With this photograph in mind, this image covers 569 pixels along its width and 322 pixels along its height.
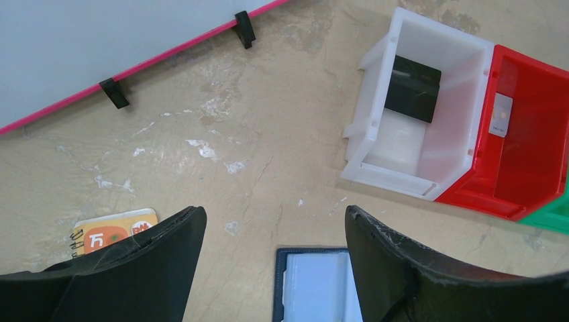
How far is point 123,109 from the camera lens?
0.313 m

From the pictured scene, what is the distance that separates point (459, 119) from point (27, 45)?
1.392ft

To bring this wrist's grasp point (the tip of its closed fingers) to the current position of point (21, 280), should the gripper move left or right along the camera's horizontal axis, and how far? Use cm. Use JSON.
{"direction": "left", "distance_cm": 3.6}

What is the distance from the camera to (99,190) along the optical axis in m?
0.306

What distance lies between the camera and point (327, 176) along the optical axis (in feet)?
1.156

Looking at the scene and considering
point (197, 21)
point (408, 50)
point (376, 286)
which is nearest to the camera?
point (376, 286)

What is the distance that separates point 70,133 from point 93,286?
31.2cm

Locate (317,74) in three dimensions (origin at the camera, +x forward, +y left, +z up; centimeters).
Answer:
(35.4, -3.5, 11.0)

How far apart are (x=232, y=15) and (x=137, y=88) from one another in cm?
13.1

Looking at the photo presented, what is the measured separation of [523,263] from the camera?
39.8 cm

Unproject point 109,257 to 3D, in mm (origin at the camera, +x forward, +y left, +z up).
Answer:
(79, 50, -26)

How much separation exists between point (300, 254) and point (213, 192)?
12.5cm

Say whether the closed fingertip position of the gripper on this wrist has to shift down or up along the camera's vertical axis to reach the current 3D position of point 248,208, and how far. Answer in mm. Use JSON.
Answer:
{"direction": "down", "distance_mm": 27}

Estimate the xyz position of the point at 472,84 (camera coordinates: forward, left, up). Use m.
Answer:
(0.316, -0.203, 0.088)

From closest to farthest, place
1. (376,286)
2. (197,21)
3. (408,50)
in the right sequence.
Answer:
(376,286), (197,21), (408,50)

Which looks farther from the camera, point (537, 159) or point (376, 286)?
point (537, 159)

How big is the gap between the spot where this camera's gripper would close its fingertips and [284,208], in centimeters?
19.6

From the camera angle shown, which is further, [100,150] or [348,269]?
[348,269]

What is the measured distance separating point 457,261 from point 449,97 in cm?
32.5

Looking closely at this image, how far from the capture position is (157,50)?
0.290 metres

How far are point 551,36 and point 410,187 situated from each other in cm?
33.7

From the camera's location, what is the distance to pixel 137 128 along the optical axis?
315 mm

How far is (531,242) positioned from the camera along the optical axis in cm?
40.2

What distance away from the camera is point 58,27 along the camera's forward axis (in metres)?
0.243

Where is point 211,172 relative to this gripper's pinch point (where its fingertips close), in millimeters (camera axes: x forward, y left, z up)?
(180, 81, 16)

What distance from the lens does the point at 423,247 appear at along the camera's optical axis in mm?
91

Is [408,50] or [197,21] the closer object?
[197,21]
